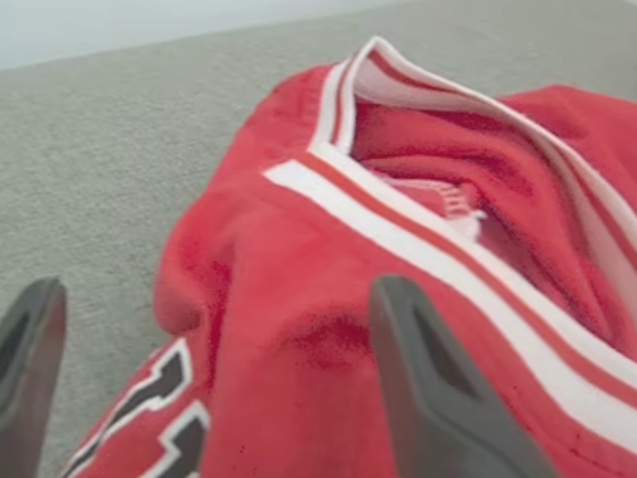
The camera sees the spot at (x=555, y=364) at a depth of 15 cm.
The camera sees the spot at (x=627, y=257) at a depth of 20 cm.
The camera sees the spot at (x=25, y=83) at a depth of 35 cm.
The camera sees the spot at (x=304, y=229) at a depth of 15 cm.
